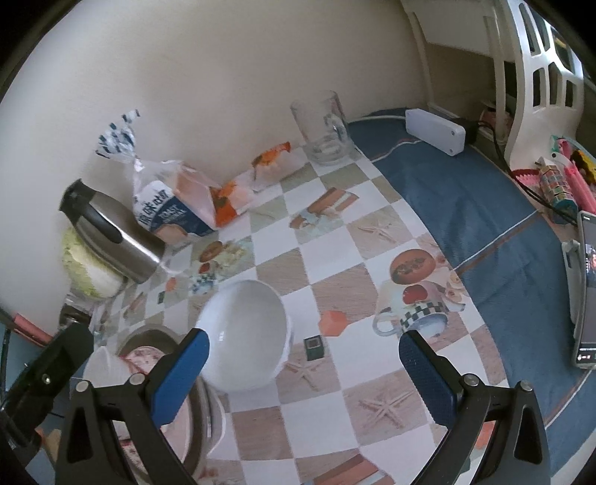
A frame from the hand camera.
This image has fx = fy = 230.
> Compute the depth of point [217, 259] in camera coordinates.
~35.4 cm
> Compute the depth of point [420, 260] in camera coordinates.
~22.6 cm
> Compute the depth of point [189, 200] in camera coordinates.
~33.8 cm
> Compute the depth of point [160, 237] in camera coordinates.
~37.8 cm
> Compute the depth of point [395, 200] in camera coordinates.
~27.8 cm
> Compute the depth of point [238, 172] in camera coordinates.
~47.6 cm
